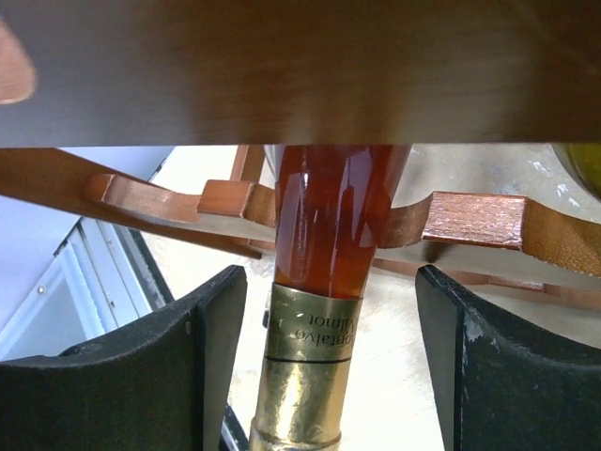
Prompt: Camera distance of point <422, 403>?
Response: 24.3 cm.

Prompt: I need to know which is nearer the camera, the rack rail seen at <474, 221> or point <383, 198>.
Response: The rack rail seen at <474, 221>.

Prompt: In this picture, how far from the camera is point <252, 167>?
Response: 32.3 cm.

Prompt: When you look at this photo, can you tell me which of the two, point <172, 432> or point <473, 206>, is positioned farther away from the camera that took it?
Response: Point <473, 206>.

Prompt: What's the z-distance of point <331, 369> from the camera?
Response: 12.4 cm.

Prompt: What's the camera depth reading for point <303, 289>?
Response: 12.3 cm.

